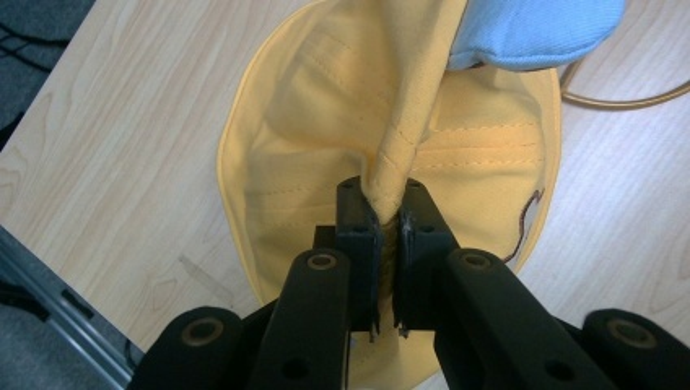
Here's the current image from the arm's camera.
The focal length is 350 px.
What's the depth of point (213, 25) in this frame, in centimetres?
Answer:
27.8
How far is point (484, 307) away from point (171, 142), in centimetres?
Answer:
28.2
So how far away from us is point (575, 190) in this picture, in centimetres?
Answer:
23.3
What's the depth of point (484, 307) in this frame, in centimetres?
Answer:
6.0
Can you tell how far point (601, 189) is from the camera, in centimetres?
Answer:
23.0
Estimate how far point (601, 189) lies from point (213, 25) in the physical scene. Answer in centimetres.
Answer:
30.6
